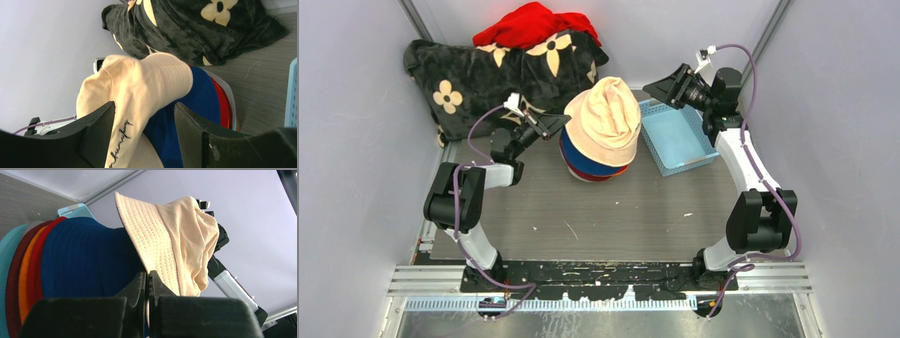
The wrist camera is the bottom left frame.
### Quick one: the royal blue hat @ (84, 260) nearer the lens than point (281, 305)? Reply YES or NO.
YES.

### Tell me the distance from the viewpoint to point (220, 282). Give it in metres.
0.490 metres.

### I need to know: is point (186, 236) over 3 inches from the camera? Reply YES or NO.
YES.

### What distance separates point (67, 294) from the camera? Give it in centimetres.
14.3 centimetres.

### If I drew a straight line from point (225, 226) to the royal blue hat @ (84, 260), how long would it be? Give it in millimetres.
772 millimetres.

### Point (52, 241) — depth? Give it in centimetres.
16.0 centimetres.

